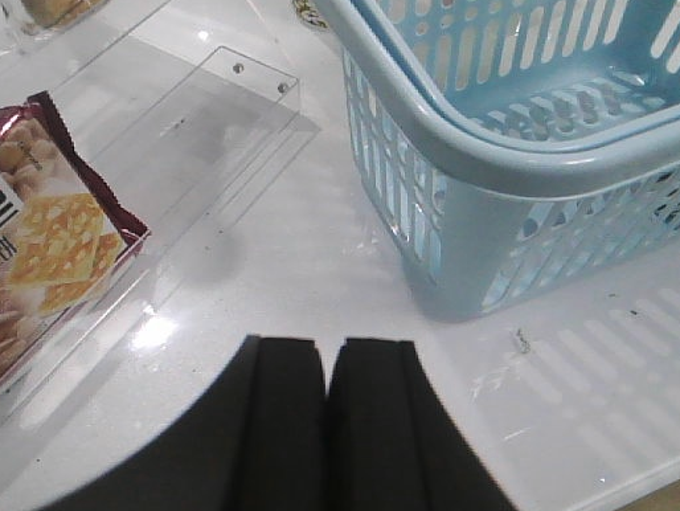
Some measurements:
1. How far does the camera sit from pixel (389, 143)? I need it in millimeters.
366mm.
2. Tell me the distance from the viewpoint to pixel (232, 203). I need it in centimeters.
47.1cm.
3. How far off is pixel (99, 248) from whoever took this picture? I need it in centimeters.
40.1cm.
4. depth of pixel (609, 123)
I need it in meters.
0.500m.
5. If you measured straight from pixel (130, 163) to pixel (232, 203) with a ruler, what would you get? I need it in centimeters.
9.0cm.
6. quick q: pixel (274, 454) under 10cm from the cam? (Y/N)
Y.
